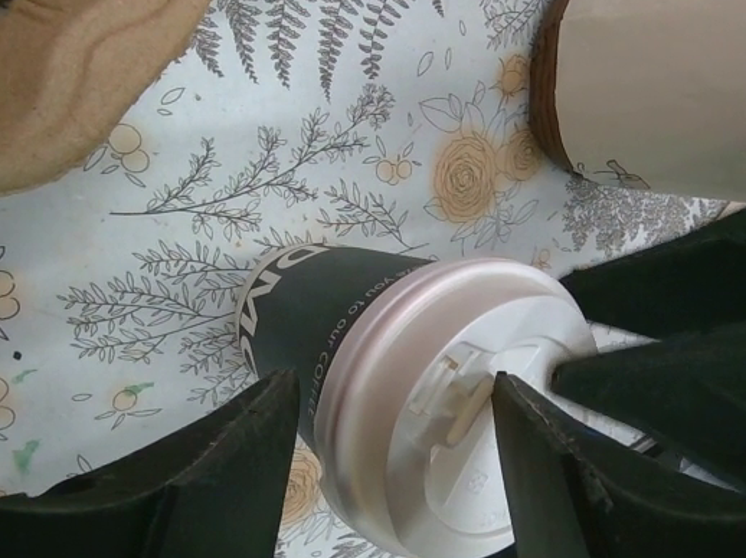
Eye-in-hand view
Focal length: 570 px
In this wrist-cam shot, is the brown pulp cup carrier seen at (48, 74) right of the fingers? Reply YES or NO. NO
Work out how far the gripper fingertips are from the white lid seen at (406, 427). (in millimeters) Estimated at 20 mm.
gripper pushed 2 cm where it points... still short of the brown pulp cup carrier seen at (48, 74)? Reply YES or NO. YES
